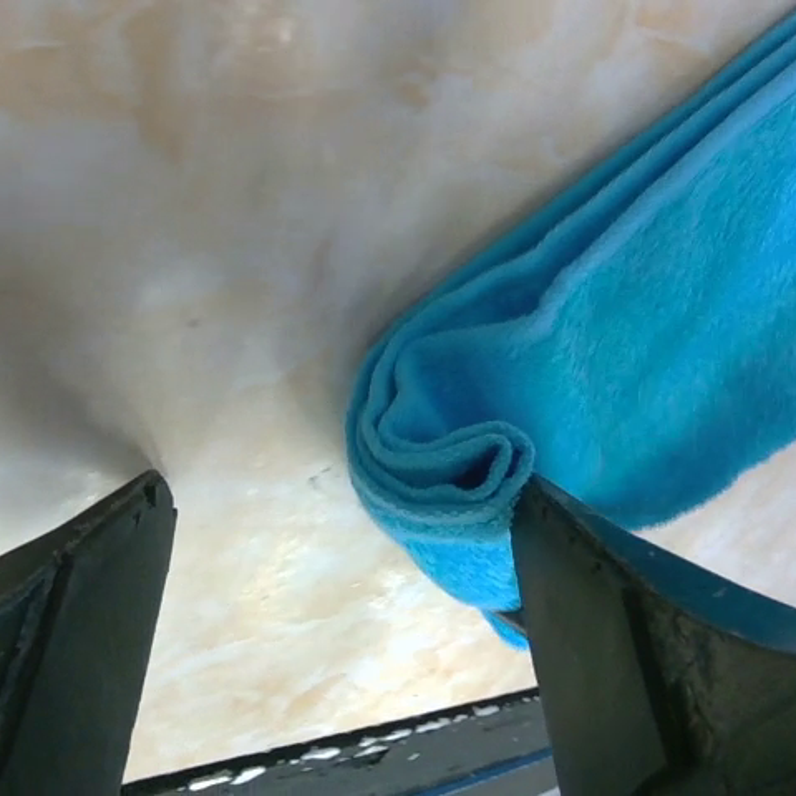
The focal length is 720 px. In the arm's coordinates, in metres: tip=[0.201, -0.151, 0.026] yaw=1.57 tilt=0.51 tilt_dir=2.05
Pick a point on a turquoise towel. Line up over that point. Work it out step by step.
Turquoise towel: pixel (720, 289)
Going straight down, the gripper lands at: (299, 435)
Error right in the picture ≈ 0.106 m
Error up in the picture ≈ 0.022 m
Picture right, in the arm's axes = (cos(yaw), sin(yaw)) = (cos(1.57), sin(1.57)) = (0.001, 1.000)
Picture up, in the arm's axes = (-sin(yaw), cos(yaw)) = (-1.000, 0.001)
Move = error right × picture right + error up × picture up = 0.106 × (0.001, 1.000) + 0.022 × (-1.000, 0.001) = (-0.022, 0.106) m
Target = tip + move = (0.201, -0.151) + (-0.022, 0.106) = (0.179, -0.045) m
Length of the move = √((-0.022)² + 0.106²) = 0.108 m
Lined up to begin with (within 0.02 m)? 0.108 ≥ 0.02, so no
